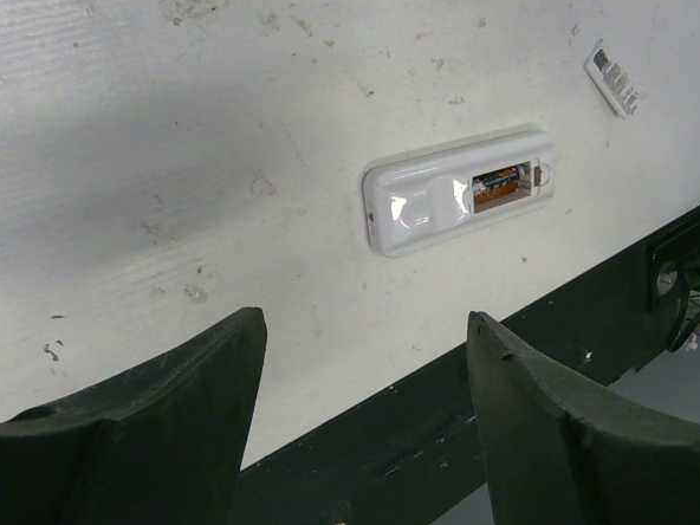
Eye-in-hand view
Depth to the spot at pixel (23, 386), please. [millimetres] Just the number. 222
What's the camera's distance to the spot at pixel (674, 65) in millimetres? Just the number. 372
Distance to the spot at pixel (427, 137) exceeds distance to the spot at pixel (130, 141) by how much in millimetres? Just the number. 69
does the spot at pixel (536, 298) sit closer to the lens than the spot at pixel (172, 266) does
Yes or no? No.
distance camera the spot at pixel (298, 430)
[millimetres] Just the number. 297
